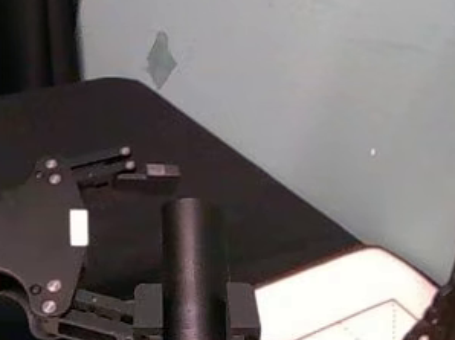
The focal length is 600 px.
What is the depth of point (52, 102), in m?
0.733
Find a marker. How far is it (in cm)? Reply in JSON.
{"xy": [193, 273], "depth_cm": 16.2}
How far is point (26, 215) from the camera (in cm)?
29.0
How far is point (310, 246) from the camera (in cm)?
48.6
